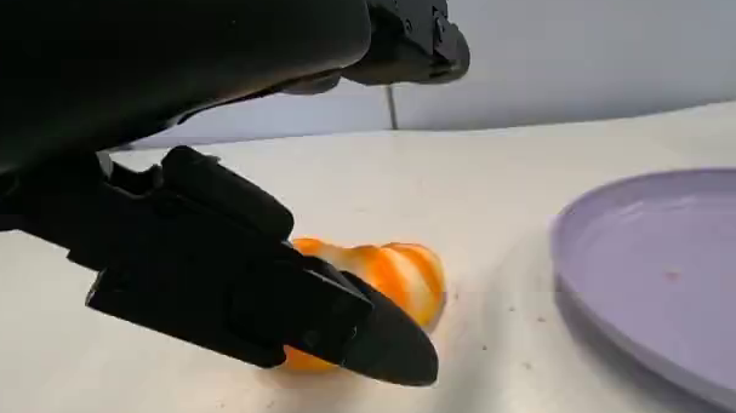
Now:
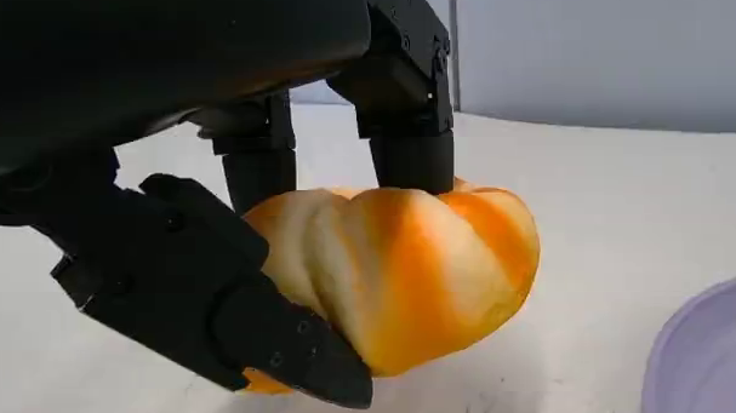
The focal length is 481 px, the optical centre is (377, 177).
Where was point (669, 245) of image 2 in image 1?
[564, 192]
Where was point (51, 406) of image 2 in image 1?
[126, 360]
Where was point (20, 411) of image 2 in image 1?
[101, 367]
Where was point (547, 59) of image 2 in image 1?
[459, 81]
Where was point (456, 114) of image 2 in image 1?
[393, 133]
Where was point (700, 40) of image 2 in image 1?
[565, 56]
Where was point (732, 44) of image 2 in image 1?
[587, 57]
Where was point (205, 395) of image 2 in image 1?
hidden
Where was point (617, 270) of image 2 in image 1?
[532, 211]
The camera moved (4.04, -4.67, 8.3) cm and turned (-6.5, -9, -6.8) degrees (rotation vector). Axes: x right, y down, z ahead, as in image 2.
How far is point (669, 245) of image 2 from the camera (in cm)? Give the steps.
In image 1: (564, 192)
Lens distortion: small
With the camera's turn undone = (564, 192) rotated by (6.5, 9, 6.8) degrees = (657, 165)
Disparity in y = 165 - 245 = -80 px
Pixels from centre = 165 - 177 = -12 px
Depth = (focal length * move down - pixels from centre * move ahead) / disparity = (481 * (-4.67) - (-12) * 8.3) / (-80) = (-2246.27 - (-99.6)) / (-80) = -2146.67 / (-80) = 26.8 cm
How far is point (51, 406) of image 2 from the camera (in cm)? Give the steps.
In image 1: (126, 360)
Lens distortion: small
With the camera's turn undone = (126, 360) rotated by (6.5, 9, 6.8) degrees = (207, 267)
Disparity in x = 207 - 51 = 156 px
Pixels from centre = 207 - 377 = -170 px
Depth = (focal length * move right - pixels from centre * move ahead) / disparity = (481 * 4.04 - (-170) * 8.3) / 156 = (1943.24 - (-1411)) / 156 = 3354.24 / 156 = 21.5 cm
